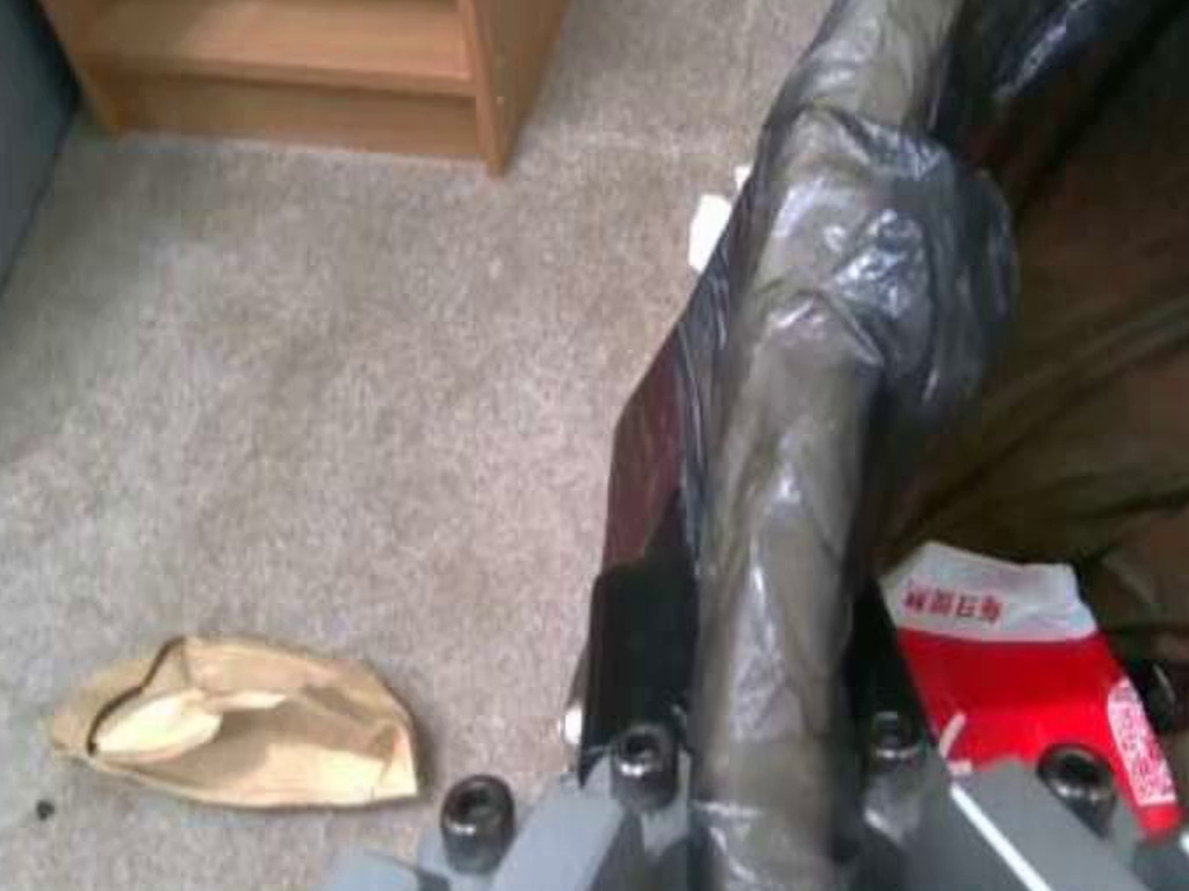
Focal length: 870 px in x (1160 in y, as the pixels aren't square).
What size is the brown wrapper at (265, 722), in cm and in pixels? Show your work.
Actual span ≈ 22.4 cm
Opposite edges: (53, 722), (417, 722)
Apparent span = 417 - 53 = 364 px
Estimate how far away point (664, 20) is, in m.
0.857
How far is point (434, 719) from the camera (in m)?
0.538
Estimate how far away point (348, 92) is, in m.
0.764
